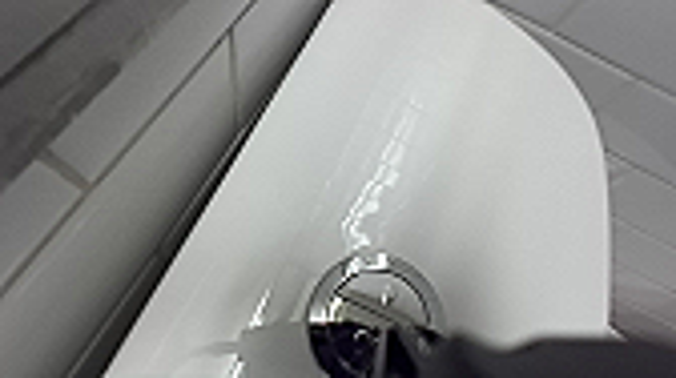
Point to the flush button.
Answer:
(372, 303)

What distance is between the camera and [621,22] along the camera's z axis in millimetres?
268

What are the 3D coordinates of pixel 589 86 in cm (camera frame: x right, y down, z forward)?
(22.6, -9.9, 31.5)

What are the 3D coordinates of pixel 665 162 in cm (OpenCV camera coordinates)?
(31.1, -3.3, 33.3)

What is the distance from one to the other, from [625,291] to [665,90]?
34.4 cm

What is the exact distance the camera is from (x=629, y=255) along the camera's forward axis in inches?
17.66

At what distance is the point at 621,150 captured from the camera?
34.7cm

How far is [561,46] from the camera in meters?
0.30

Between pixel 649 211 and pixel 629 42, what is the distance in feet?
0.68

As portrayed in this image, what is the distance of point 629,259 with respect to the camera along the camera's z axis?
17.86 inches

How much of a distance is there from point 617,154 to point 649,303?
291 millimetres

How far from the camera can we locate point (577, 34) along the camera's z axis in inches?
11.36

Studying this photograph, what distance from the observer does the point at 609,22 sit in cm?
27.2

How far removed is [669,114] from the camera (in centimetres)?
29.9
